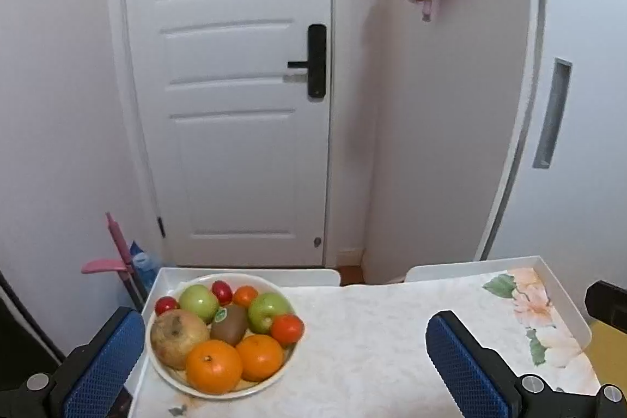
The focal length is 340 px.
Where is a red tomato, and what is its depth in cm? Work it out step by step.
Pixel: (287, 328)
Opposite edges: (274, 318), (300, 339)
Apparent size = √((300 - 274)² + (339 - 318)²) = 33 px
Actual size ≈ 3.8 cm
Depth = focal length · actual size / apparent size = 340 · 3.8 / 33 = 39.2 cm
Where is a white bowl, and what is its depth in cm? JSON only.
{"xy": [236, 278], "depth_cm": 46.9}
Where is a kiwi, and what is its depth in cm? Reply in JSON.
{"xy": [230, 320], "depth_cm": 38.8}
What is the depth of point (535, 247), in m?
0.563
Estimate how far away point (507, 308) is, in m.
0.432
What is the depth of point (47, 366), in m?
0.459
